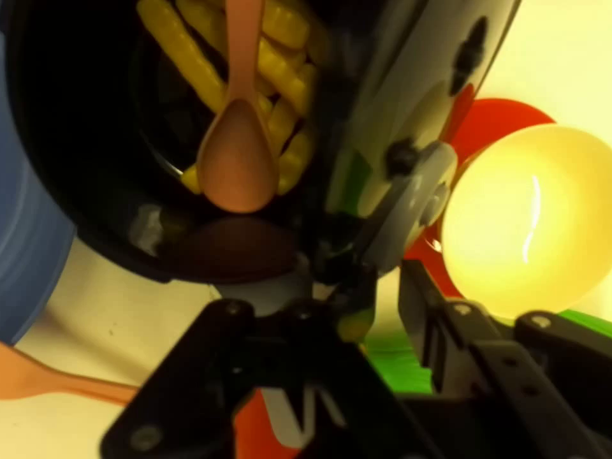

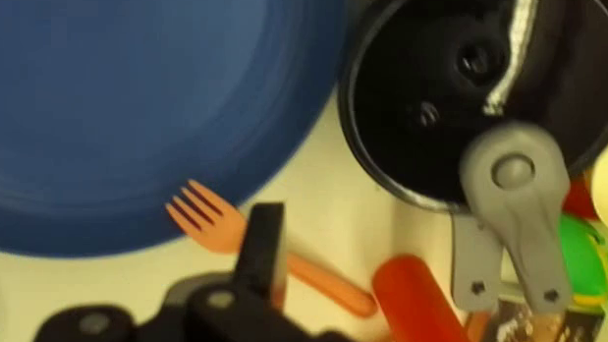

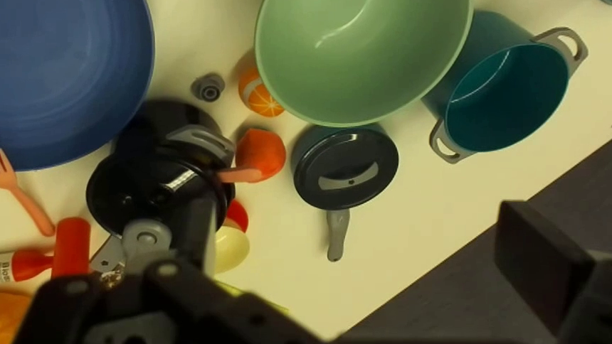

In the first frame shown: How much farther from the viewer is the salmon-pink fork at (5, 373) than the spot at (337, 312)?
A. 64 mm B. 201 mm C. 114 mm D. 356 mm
A
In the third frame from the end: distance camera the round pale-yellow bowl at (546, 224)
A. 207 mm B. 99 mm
A
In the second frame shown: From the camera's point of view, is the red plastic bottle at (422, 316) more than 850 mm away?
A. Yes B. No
B
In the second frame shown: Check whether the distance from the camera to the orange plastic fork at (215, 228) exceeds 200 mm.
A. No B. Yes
B
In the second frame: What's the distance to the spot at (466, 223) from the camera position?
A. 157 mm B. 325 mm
B
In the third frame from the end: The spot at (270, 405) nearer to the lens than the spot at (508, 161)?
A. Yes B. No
A
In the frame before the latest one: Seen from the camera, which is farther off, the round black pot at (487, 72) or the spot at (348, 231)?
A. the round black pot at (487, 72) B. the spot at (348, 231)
B
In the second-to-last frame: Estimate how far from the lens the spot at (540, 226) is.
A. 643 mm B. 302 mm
B
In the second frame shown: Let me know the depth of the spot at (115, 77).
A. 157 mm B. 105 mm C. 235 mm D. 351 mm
D
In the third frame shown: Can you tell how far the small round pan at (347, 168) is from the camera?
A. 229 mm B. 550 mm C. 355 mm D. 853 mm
B
